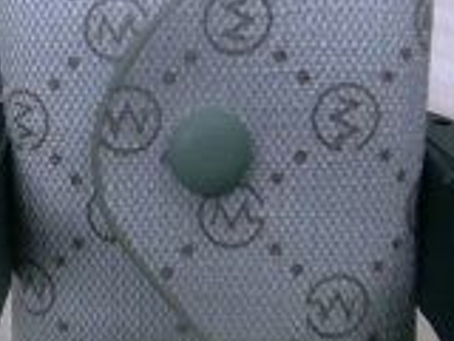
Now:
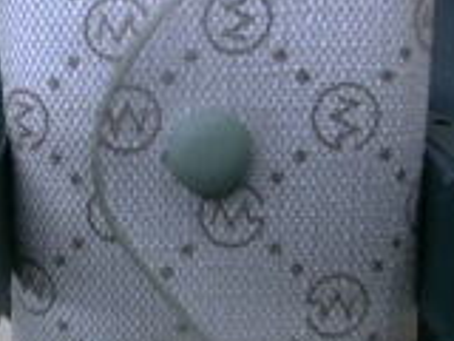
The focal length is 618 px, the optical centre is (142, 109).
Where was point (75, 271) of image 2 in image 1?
moved
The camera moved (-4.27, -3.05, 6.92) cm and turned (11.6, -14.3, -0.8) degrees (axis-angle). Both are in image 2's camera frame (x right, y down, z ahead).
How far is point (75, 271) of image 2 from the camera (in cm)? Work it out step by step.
Same point in image 1: it moved, so can't triangulate
Depth ≈ 7.9 cm
